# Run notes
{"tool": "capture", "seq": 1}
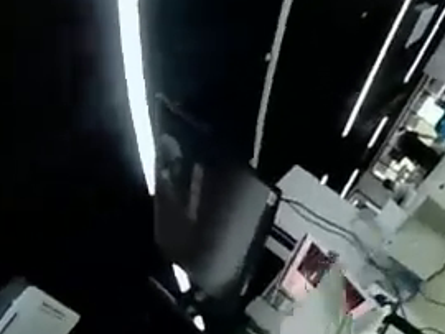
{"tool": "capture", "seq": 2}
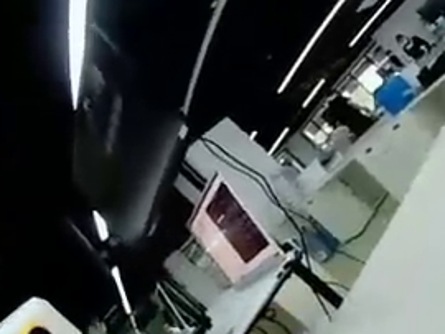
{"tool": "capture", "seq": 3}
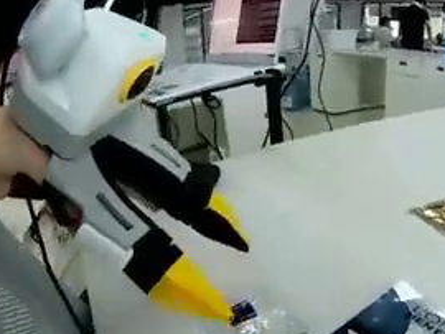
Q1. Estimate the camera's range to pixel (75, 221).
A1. 0.6 ft

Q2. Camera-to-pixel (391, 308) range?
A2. 0.7 ft

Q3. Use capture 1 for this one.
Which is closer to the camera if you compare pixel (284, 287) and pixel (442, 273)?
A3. pixel (284, 287)

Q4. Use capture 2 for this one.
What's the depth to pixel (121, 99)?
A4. 2.4 ft

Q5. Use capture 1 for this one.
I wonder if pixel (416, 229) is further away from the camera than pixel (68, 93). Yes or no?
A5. yes

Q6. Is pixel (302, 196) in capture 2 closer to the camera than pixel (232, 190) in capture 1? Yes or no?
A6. no

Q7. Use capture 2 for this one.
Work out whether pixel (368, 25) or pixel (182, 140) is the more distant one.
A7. pixel (368, 25)

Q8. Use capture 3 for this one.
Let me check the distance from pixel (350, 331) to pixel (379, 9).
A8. 19.1 ft

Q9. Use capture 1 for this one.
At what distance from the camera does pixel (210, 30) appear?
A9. 8.9 ft

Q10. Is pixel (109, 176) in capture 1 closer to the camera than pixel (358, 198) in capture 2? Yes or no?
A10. yes

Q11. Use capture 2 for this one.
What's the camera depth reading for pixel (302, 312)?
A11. 6.7 ft

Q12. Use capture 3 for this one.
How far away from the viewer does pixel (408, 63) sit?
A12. 8.4 ft

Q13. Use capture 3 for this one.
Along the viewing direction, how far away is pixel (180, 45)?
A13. 16.9 ft

